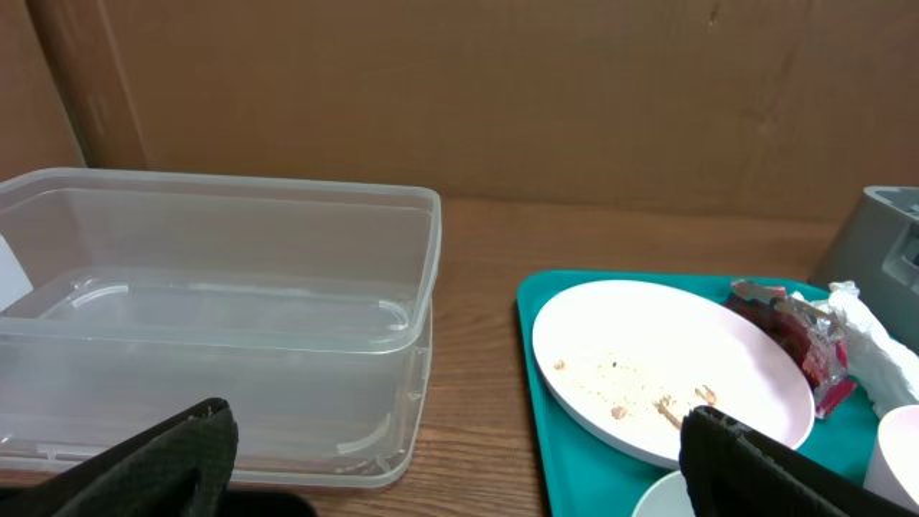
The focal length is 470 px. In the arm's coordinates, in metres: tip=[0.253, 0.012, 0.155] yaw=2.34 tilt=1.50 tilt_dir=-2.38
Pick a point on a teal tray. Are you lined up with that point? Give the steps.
Teal tray: pixel (598, 480)
Where the gripper would land if lowered straight down: below the image
Gap right in the image ~ 0.091 m
Gap up in the image ~ 0.103 m
Image right, in the arm's axes = (cos(yaw), sin(yaw)) = (cos(2.34), sin(2.34)) = (-0.696, 0.718)
Image up, in the arm's axes = (-sin(yaw), cos(yaw)) = (-0.718, -0.696)
Move = gap right * image right + gap up * image up = 0.091 * (-0.696, 0.718) + 0.103 * (-0.718, -0.696) = (-0.137, -0.006) m
New position = tip + move = (0.253, 0.012) + (-0.137, -0.006) = (0.116, 0.006) m
Distance to move = sqrt((-0.137)**2 + (-0.006)**2) = 0.137 m
Lined up (within 0.02 m)? 0.137 >= 0.02, so no
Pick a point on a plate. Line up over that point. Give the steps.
Plate: pixel (642, 346)
Where the gripper would land if lowered straight down: below the image
Gap right in the image ~ 0.153 m
Gap up in the image ~ 0.214 m
Image right, in the arm's axes = (cos(yaw), sin(yaw)) = (cos(2.34), sin(2.34)) = (-0.696, 0.718)
Image up, in the arm's axes = (-sin(yaw), cos(yaw)) = (-0.718, -0.696)
Move = gap right * image right + gap up * image up = 0.153 * (-0.696, 0.718) + 0.214 * (-0.718, -0.696) = (-0.260, -0.039) m
New position = tip + move = (0.253, 0.012) + (-0.260, -0.039) = (-0.007, -0.027) m
Distance to move = sqrt((-0.260)**2 + (-0.039)**2) = 0.263 m
Already lined up (within 0.02 m)? 0.263 >= 0.02, so no
